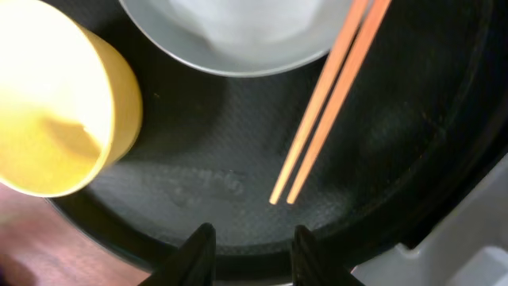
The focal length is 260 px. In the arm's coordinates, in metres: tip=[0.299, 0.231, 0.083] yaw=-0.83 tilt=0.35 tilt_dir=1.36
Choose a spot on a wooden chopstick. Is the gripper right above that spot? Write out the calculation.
Wooden chopstick: pixel (294, 153)
Where the gripper would land: (278, 174)
Error right in the image ~ 0.011 m
Error up in the image ~ 0.016 m
Image right, in the arm's axes = (cos(yaw), sin(yaw)) = (cos(-0.83), sin(-0.83)) = (0.675, -0.738)
Image up, in the arm's axes = (-sin(yaw), cos(yaw)) = (0.738, 0.675)
Move = error right * image right + error up * image up = 0.011 * (0.675, -0.738) + 0.016 * (0.738, 0.675) = (0.019, 0.003) m
Goal = tip + move = (0.299, 0.231) + (0.019, 0.003) = (0.318, 0.234) m
Distance to move = sqrt(0.019**2 + 0.003**2) = 0.019 m
Lined up (within 0.02 m)? 0.019 < 0.02, so yes
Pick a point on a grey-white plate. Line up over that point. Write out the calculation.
Grey-white plate: pixel (236, 38)
Where the gripper would land: (278, 174)
Error right in the image ~ -0.029 m
Error up in the image ~ 0.091 m
Image right, in the arm's axes = (cos(yaw), sin(yaw)) = (cos(-0.83), sin(-0.83)) = (0.675, -0.738)
Image up, in the arm's axes = (-sin(yaw), cos(yaw)) = (0.738, 0.675)
Move = error right * image right + error up * image up = -0.029 * (0.675, -0.738) + 0.091 * (0.738, 0.675) = (0.048, 0.083) m
Goal = tip + move = (0.299, 0.231) + (0.048, 0.083) = (0.347, 0.314) m
Distance to move = sqrt(0.048**2 + 0.083**2) = 0.096 m
Lined up before the move (within 0.02 m)? 0.096 >= 0.02, so no
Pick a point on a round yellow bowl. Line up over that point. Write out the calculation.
Round yellow bowl: pixel (71, 96)
Where the gripper would land: (278, 174)
Error right in the image ~ -0.163 m
Error up in the image ~ 0.054 m
Image right, in the arm's axes = (cos(yaw), sin(yaw)) = (cos(-0.83), sin(-0.83)) = (0.675, -0.738)
Image up, in the arm's axes = (-sin(yaw), cos(yaw)) = (0.738, 0.675)
Move = error right * image right + error up * image up = -0.163 * (0.675, -0.738) + 0.054 * (0.738, 0.675) = (-0.070, 0.157) m
Goal = tip + move = (0.299, 0.231) + (-0.070, 0.157) = (0.229, 0.388) m
Distance to move = sqrt((-0.070)**2 + 0.157**2) = 0.172 m
Lined up before the move (within 0.02 m)? 0.172 >= 0.02, so no
